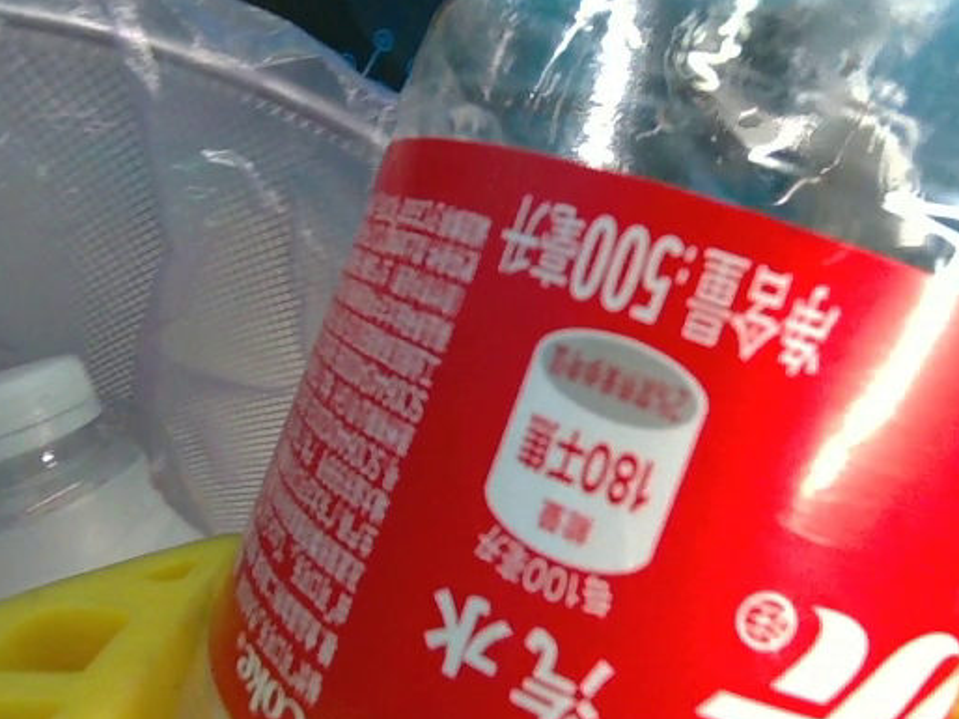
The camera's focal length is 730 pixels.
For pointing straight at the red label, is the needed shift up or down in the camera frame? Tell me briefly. Up in the wrist-cam view.
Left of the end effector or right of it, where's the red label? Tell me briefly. Right!
